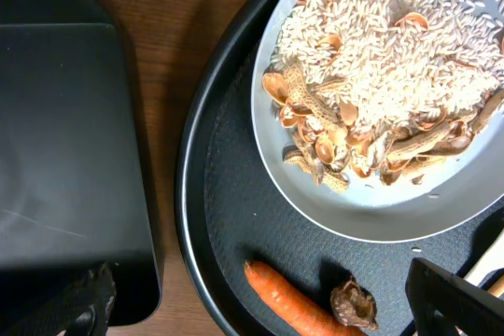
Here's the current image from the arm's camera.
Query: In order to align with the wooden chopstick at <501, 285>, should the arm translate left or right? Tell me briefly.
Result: Right, I think.
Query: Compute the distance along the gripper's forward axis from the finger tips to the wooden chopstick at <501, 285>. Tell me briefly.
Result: 107 millimetres forward.
